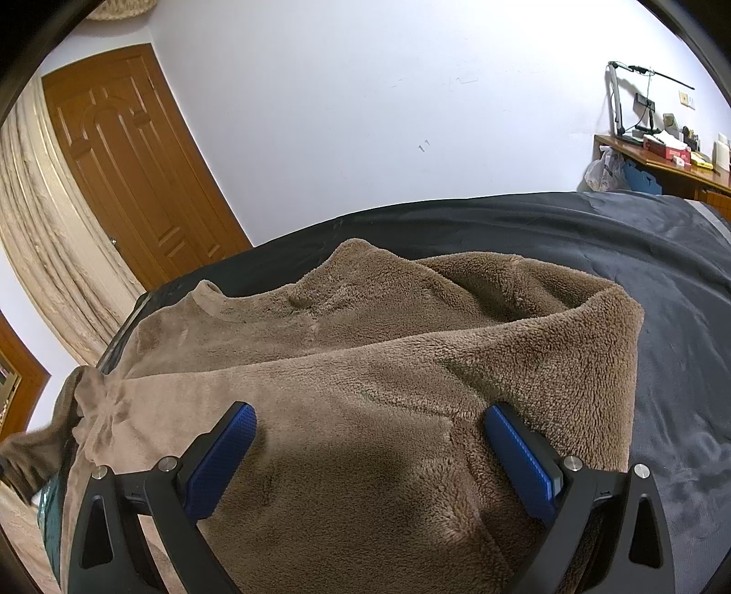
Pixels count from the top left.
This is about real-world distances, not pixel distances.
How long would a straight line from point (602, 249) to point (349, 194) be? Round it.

The distance is about 140 cm.

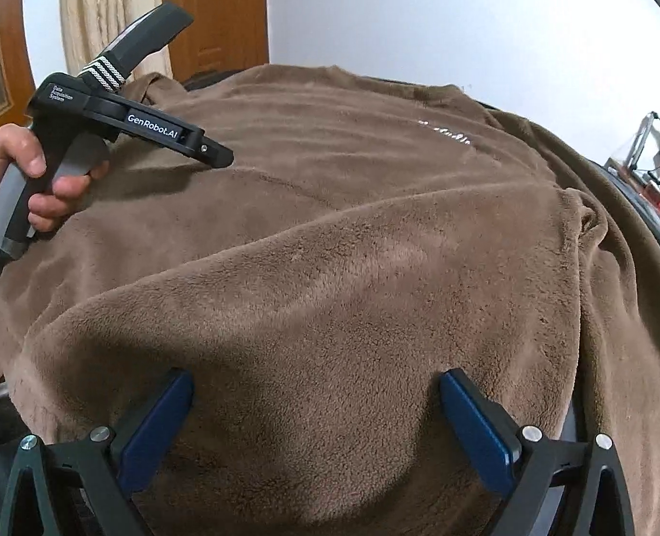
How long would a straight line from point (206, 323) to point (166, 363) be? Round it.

The distance is about 2 cm.

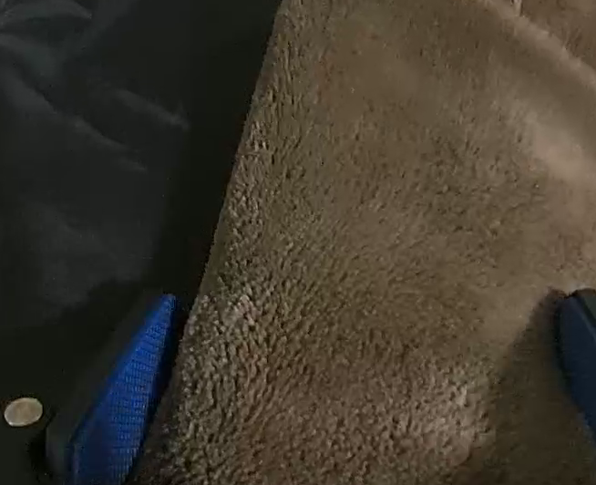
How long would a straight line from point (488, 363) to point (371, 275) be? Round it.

The distance is about 3 cm.

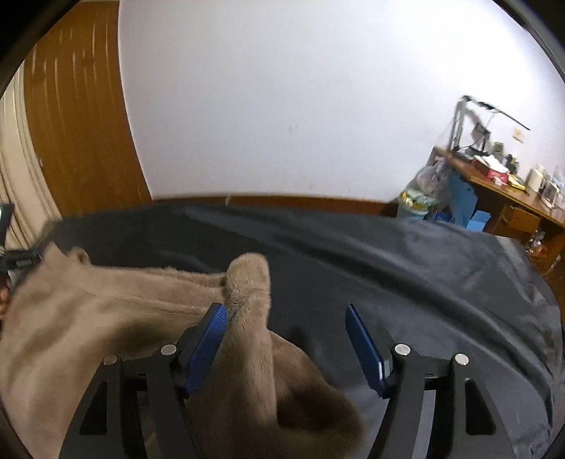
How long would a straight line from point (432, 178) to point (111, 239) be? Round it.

The distance is about 165 cm.

